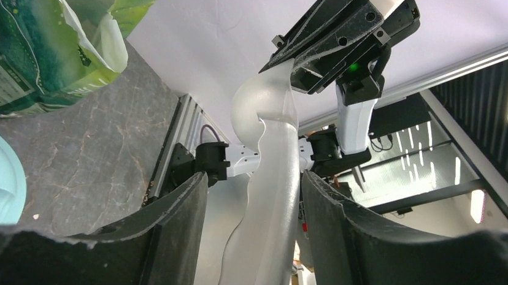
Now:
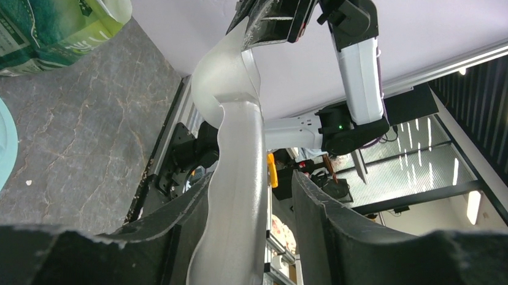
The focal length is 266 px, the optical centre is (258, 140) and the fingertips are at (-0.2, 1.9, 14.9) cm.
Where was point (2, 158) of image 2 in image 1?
[12, 203]
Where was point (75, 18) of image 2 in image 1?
[75, 67]
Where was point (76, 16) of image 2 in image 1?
[77, 66]
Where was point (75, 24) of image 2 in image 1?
[76, 73]
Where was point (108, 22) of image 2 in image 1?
[106, 71]
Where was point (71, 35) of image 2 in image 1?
[73, 83]
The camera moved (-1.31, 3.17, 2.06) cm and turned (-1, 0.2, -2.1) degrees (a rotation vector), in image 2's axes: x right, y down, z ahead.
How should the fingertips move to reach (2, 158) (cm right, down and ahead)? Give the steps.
Same point in image 1: (12, 203)
Lens distortion: small
Without the rotation = (12, 203) rotated by (1, -0.2, 2.1) degrees = (9, 189)
Parallax in y = 189 - 158 = 31 px
Pixels from centre = 189 - 140 = 49 px
Depth = (focal length * move down - pixels from centre * move ahead) / parallax = (266 * 3.17 - 49 * 2.06) / 31 = (843.22 - 100.94) / 31 = 742.28 / 31 = 23.9 cm
Right of the camera ≈ -23.3 cm
Down from the camera ≈ 1.6 cm
From the fingertips = (right, down, depth) - fingertips = (-23.3, 1.6, 23.9) - (-0.2, 1.9, 14.9) = (-23.1, -0.3, 9.0) cm
Would the fingertips close on that exact spot? no
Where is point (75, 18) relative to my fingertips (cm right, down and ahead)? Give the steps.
Same point in image 1: (75, 67)
Lens distortion: small
Without the rotation = (75, 67) rotated by (1, -0.2, 2.1) degrees = (76, 55)
Parallax in y = 55 - 18 = 37 px
Pixels from centre = 55 - 140 = -85 px
Depth = (focal length * move down - pixels from centre * move ahead) / parallax = (266 * 3.17 - (-85) * 2.06) / 37 = (843.22 - (-175.1)) / 37 = 1018.32 / 37 = 27.5 cm
Right of the camera ≈ -19.2 cm
Down from the camera ≈ -13.0 cm
From the fingertips = (right, down, depth) - fingertips = (-19.2, -13.0, 27.5) - (-0.2, 1.9, 14.9) = (-19.0, -14.9, 12.6) cm
Would the fingertips close on that exact spot? no
